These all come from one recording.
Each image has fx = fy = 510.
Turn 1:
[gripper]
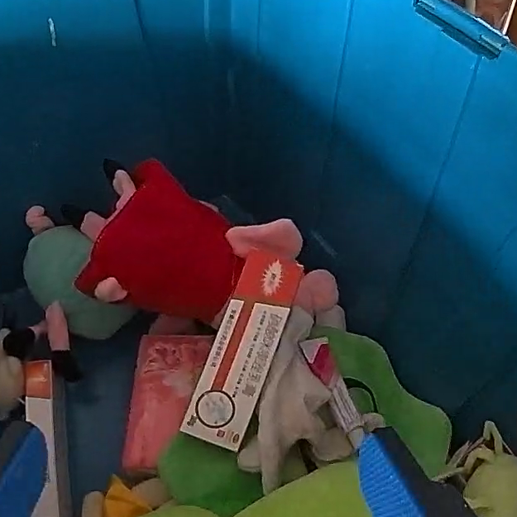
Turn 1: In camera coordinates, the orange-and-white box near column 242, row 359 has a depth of 33.4 cm.
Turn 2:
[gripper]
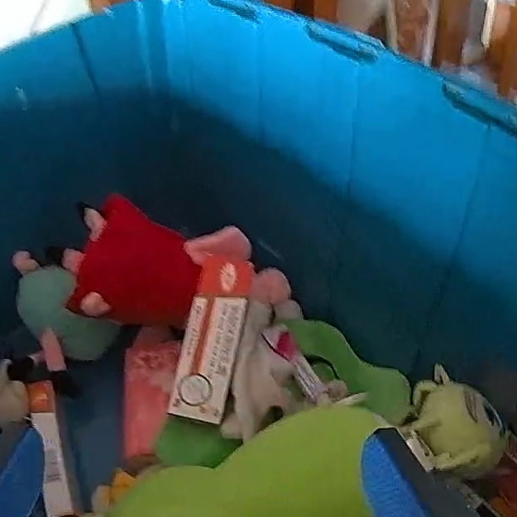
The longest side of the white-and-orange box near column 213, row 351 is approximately 13.3 cm.
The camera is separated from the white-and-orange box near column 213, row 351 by 39.4 cm.
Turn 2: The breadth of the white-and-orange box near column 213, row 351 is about 4.2 cm.
